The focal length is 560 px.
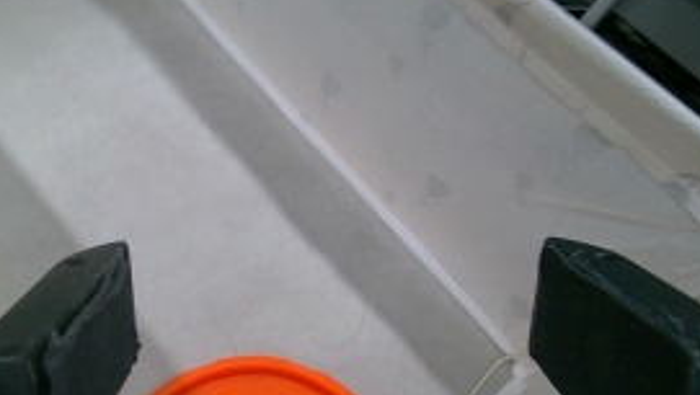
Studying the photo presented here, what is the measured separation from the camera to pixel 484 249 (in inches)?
14.33

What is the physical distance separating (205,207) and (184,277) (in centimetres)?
5.2

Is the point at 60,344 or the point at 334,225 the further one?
the point at 334,225

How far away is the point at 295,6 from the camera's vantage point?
38.2 centimetres

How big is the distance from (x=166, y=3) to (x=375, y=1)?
202mm

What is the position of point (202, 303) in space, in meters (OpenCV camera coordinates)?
(-0.090, 0.065, 0.331)

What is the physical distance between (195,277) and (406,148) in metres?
0.158

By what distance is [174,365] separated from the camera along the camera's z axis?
30.7cm

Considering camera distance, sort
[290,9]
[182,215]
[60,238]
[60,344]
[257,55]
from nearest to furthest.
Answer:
[60,344] → [60,238] → [182,215] → [290,9] → [257,55]

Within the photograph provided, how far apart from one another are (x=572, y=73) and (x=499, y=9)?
1.80 inches

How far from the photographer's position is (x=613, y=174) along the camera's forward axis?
285 mm

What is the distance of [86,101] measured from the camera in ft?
1.237

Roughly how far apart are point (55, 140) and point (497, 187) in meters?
0.281

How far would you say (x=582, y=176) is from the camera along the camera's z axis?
11.69 inches

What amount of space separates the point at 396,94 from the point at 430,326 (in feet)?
0.499

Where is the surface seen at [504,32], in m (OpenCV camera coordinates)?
(0.074, -0.080, 0.289)

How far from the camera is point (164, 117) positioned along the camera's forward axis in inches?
15.41

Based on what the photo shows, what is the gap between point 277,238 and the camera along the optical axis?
0.371 metres

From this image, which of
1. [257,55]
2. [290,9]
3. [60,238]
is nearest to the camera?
[60,238]

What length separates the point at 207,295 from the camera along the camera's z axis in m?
0.335

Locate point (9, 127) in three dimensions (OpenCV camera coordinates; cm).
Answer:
(-22.4, -4.6, 34.8)

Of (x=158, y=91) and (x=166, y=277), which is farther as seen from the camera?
(x=158, y=91)

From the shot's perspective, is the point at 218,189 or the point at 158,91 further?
the point at 158,91
